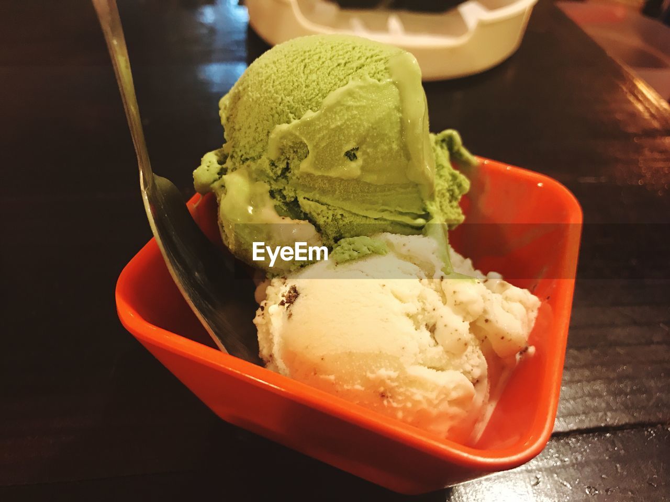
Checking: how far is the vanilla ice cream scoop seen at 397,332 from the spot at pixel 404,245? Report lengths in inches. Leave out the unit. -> 1.0
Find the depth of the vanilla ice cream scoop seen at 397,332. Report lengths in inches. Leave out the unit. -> 5.8
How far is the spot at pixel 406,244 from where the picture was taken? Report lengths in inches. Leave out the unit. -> 6.5
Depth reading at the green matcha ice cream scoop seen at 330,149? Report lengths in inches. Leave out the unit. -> 6.3
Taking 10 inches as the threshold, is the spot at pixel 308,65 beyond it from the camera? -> no
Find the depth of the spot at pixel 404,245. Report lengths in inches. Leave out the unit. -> 6.5
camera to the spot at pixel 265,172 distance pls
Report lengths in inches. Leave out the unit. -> 6.5
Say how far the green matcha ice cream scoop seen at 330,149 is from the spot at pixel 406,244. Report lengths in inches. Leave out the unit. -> 1.2
